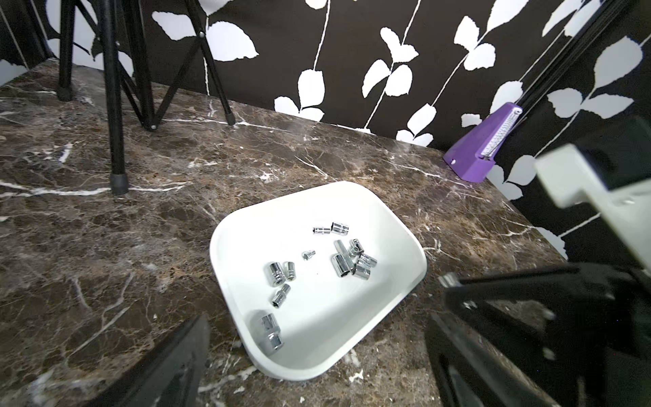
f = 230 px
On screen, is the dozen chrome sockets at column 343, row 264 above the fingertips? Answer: Yes.
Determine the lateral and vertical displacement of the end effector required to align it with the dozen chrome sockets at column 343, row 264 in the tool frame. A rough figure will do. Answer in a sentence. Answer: In the end effector's frame, pointing the fingers straight at the dozen chrome sockets at column 343, row 264 calls for a shift of 3 centimetres right and 13 centimetres down.
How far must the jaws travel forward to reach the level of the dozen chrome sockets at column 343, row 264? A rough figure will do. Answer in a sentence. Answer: For the fingertips to be even with the dozen chrome sockets at column 343, row 264, the arm must advance 18 centimetres.
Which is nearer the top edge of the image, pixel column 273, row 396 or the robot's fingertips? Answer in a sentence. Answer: The robot's fingertips are nearer the top of the image than pixel column 273, row 396.
